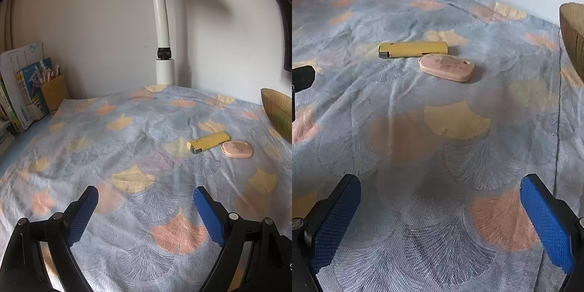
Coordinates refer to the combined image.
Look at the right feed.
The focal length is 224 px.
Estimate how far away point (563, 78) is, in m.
0.236
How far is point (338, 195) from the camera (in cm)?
8.6
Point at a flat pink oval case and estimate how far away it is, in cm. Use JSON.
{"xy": [447, 67], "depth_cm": 21.9}
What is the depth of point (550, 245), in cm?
7.1
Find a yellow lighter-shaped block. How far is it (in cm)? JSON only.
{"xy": [413, 49], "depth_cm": 24.2}
